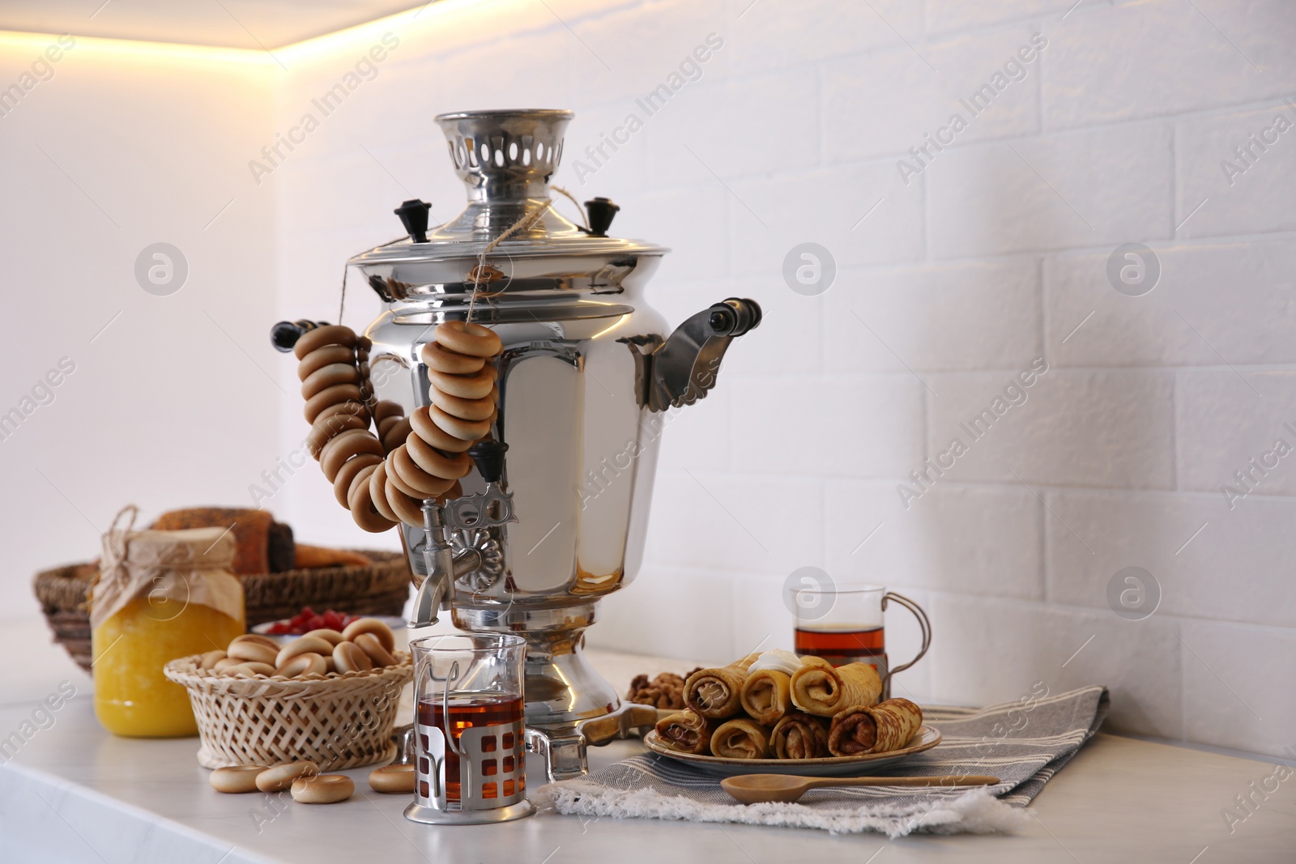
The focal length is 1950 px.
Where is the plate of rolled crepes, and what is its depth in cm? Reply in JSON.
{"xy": [790, 719], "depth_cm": 141.1}
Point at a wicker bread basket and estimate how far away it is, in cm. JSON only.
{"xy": [257, 596], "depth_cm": 185.5}
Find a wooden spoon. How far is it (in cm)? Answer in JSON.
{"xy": [803, 785], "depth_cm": 135.7}
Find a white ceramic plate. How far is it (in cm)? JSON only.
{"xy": [800, 764], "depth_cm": 138.5}
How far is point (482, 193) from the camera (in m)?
1.529
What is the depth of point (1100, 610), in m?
1.601
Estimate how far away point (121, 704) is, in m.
1.611
